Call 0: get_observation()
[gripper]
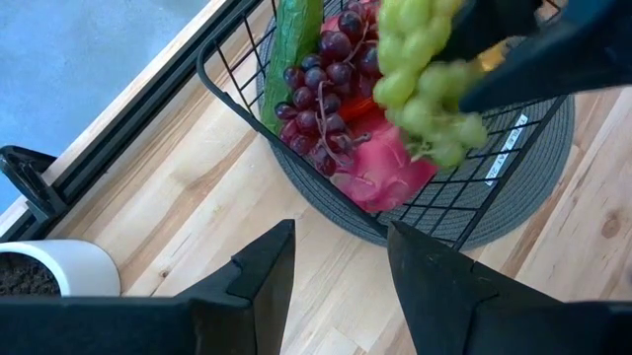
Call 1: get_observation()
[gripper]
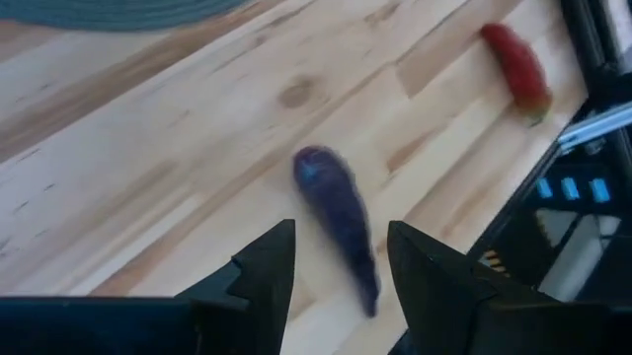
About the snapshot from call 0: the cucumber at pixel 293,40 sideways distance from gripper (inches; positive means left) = +1.2
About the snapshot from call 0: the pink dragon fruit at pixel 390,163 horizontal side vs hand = right
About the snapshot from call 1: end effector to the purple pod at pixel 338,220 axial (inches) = 4.7
